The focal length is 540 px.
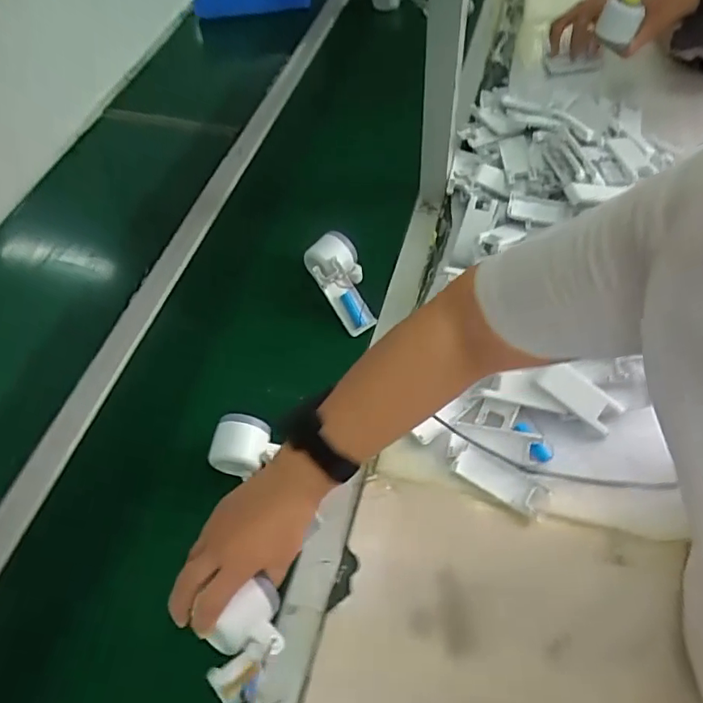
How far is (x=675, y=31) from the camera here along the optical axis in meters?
0.793

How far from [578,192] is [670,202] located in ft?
1.614

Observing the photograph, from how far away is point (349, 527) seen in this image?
22.61 inches

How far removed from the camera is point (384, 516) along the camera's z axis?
1.902ft

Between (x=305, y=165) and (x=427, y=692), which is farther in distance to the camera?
(x=305, y=165)

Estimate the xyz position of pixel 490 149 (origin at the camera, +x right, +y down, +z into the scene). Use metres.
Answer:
(0.209, -0.305, 0.814)

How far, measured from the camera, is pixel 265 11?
1.013 metres

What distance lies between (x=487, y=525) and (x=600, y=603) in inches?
4.83

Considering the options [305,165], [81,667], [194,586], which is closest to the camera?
[194,586]

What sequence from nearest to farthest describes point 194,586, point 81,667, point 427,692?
point 194,586 → point 427,692 → point 81,667

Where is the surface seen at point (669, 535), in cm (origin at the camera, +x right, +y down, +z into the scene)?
(31.9, 18.5, 54.3)

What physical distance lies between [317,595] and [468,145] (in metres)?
0.665

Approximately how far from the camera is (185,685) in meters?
0.585

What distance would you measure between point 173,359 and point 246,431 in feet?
0.669

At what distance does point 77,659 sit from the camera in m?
0.566

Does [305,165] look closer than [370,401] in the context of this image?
No

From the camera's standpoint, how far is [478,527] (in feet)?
1.862

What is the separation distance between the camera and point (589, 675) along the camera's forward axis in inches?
19.17

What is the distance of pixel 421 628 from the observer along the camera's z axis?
52.0 cm

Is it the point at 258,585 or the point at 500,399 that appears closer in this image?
the point at 258,585

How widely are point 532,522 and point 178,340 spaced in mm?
487

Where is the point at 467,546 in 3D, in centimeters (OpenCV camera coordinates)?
(12.0, 20.2, 56.0)

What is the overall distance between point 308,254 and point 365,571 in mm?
404
